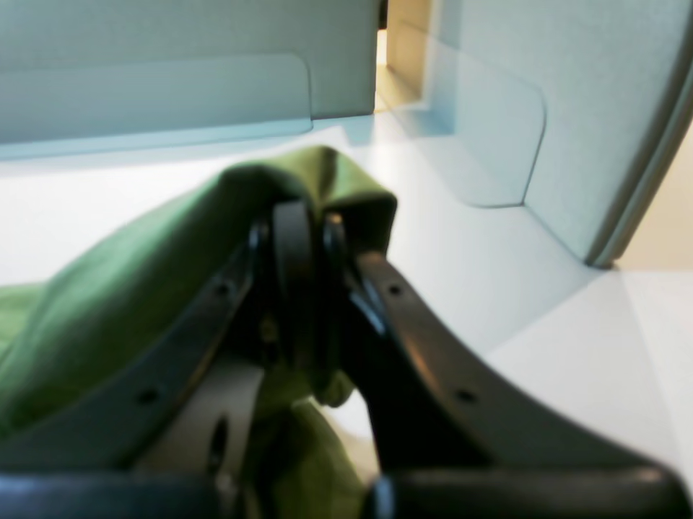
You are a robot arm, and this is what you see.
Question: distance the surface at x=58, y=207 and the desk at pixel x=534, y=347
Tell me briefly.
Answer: Around 18.7 inches.

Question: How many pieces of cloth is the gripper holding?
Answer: One

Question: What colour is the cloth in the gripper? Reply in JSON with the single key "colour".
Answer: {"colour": "green"}

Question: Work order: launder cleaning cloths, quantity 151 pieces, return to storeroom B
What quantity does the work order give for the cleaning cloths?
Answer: 151 pieces

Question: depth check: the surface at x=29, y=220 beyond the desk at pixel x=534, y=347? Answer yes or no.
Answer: Yes

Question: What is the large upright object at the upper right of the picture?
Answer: It is a pale grey-blue partition panel.

